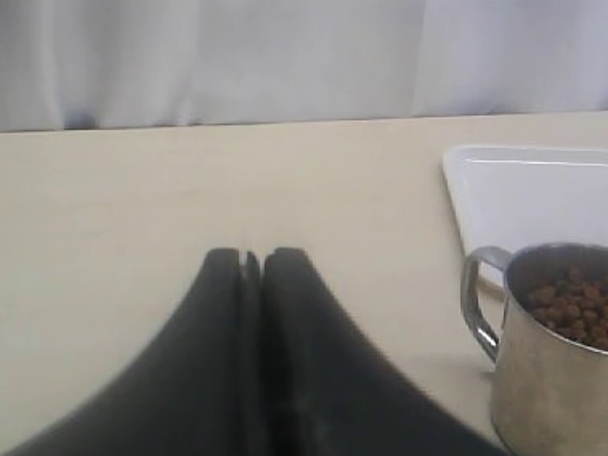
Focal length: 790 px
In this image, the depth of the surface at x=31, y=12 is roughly 62 cm.
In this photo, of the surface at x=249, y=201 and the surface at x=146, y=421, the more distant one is the surface at x=249, y=201.
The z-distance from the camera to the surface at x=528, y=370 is 36 cm.
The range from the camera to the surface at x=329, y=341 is 9 cm.
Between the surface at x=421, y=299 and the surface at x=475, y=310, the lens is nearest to the surface at x=475, y=310.
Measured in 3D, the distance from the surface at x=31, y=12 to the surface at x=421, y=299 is 39 cm.
